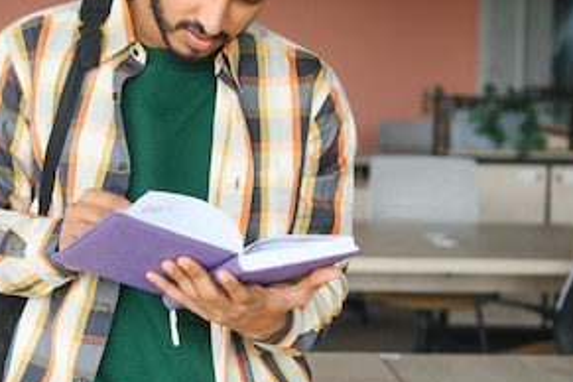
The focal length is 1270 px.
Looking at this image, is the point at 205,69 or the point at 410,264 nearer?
the point at 205,69

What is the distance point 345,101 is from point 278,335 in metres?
0.34

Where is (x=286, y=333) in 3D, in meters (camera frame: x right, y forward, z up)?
(0.00, 1.63, -0.18)

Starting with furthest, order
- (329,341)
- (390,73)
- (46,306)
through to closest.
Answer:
(390,73), (329,341), (46,306)

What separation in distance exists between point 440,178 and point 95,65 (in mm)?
4168

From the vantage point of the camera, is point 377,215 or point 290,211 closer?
point 290,211

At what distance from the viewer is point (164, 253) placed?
144cm

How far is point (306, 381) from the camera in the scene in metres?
1.76

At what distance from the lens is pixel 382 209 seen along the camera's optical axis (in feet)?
18.6

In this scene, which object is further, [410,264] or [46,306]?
[410,264]

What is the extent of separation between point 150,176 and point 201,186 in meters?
0.07

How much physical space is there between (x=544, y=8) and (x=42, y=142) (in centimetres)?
1182

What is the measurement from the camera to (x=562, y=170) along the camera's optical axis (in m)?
7.20

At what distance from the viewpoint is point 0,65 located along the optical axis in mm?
1632

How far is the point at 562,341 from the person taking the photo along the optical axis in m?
4.13

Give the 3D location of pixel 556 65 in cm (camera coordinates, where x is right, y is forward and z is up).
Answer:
(302, 1456, 141)

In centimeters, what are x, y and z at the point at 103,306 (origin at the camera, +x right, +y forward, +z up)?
(-23, 160, -15)

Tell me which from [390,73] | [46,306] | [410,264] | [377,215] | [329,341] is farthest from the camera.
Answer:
[390,73]

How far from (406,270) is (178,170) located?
2841mm

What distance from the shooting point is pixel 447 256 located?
14.7ft

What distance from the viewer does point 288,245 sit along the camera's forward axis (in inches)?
59.8

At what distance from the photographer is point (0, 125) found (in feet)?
5.34

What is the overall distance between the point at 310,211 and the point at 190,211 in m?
0.30
